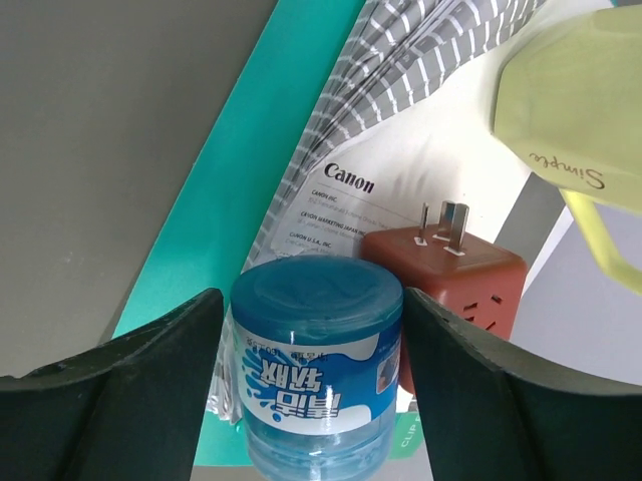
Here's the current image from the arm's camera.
> Left or right: where is the brown plug adapter relative to the jaws?
Right!
> Distance of the blue jar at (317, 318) from the gripper fingertips, in centimeters?
About 3 cm straight-line.
